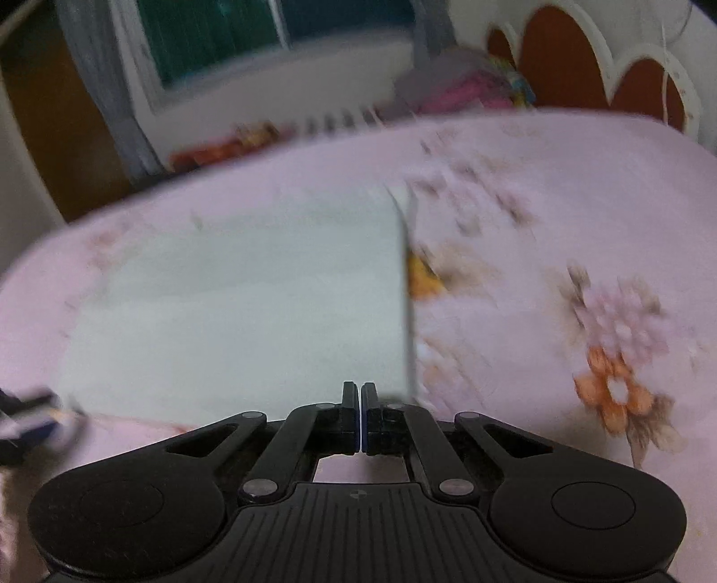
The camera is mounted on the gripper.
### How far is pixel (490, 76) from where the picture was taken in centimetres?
107.9

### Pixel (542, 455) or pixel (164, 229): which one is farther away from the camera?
pixel (164, 229)

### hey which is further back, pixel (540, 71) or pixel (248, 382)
pixel (540, 71)

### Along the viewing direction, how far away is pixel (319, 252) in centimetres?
31.6

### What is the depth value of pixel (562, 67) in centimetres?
89.3

